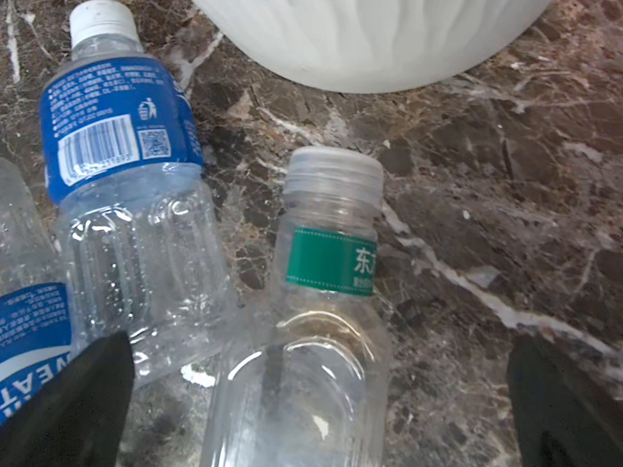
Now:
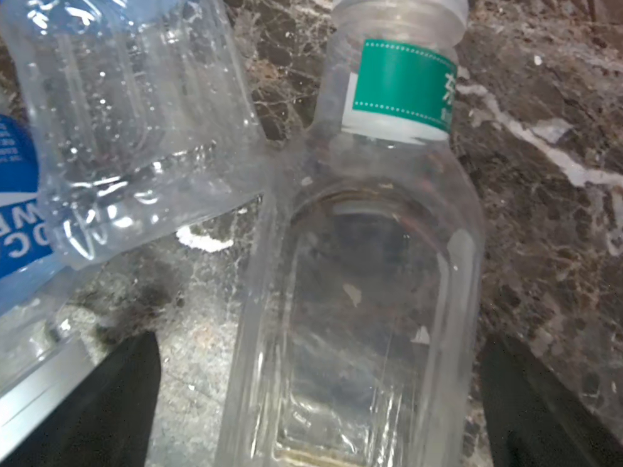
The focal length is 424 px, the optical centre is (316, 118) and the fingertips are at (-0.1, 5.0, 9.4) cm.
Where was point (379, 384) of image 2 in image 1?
out of view
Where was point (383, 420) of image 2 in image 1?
out of view
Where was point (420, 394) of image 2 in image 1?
out of view
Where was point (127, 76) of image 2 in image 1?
[129, 267]
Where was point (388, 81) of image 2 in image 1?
[312, 259]
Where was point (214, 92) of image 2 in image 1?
[193, 268]
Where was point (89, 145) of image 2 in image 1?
[102, 318]
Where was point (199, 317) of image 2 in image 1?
[196, 445]
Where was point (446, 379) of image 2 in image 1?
out of view
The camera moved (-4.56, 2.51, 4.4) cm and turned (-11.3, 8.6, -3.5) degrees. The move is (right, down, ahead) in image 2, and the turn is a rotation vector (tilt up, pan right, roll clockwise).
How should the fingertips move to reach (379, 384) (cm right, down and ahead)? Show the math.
Match in image 1: out of view, so can't triangulate
Depth by eye ≈ 9.9 cm
Right of the camera ≈ 1.5 cm
Down from the camera ≈ 5.8 cm
Offset = (right, down, depth) − fingertips = (1.5, 5.8, 9.9) − (-0.1, 5.0, 9.4) = (1.6, 0.8, 0.5) cm
Between the fingers? yes
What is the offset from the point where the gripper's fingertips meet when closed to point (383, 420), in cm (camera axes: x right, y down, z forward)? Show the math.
Match in image 1: out of view, so can't triangulate
Depth by eye ≈ 9.7 cm
Right of the camera ≈ 1.5 cm
Down from the camera ≈ 6.5 cm
Offset = (right, down, depth) − fingertips = (1.5, 6.5, 9.7) − (-0.1, 5.0, 9.4) = (1.6, 1.5, 0.3) cm
Between the fingers? maybe
